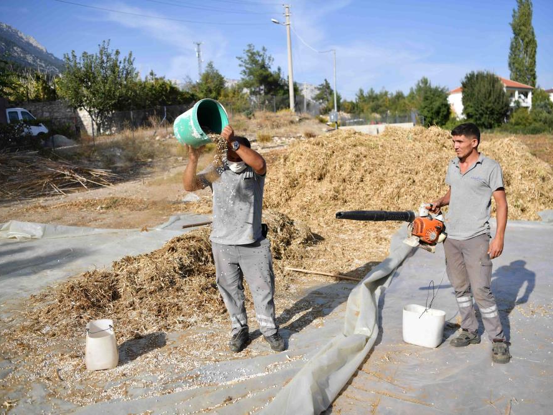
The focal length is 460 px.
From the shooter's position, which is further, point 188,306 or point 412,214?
point 188,306

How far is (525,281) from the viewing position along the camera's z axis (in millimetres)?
4332

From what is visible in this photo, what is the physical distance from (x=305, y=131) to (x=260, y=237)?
20.0 meters

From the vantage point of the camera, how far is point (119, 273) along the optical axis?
4477 millimetres

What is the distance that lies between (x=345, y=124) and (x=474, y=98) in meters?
13.1

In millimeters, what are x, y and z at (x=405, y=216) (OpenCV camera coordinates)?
(897, 63, 3193)

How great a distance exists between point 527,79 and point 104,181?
53944mm

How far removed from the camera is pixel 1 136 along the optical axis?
13882mm

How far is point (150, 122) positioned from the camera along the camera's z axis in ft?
78.3

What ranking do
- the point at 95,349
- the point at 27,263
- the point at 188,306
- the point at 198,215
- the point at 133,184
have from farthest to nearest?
the point at 133,184 → the point at 198,215 → the point at 27,263 → the point at 188,306 → the point at 95,349

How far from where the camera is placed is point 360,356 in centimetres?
288

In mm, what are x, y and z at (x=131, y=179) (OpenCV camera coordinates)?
(-3971, -778, 12768)

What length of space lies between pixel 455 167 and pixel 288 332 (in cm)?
173

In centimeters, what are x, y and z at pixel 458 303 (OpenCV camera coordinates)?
(128, 67, 320)

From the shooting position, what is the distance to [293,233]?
6102 millimetres

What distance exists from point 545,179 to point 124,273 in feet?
23.2

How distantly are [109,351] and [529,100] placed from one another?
57.3 m

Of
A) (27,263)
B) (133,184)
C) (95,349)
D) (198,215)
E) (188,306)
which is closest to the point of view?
(95,349)

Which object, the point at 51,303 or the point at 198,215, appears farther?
the point at 198,215

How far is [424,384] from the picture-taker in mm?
2647

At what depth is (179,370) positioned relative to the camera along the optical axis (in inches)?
117

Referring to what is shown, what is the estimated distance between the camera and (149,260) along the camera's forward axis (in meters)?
4.64

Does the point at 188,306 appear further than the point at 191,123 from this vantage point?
Yes
